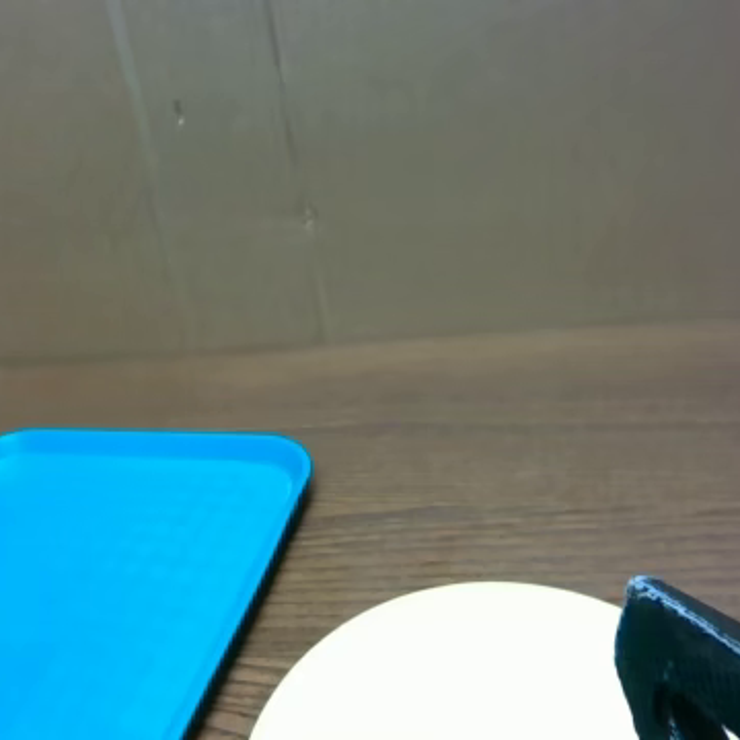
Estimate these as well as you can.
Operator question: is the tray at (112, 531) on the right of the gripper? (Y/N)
N
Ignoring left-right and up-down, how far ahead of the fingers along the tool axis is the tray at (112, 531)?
Something like 273 mm.
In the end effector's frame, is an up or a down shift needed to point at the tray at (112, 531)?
Move down.
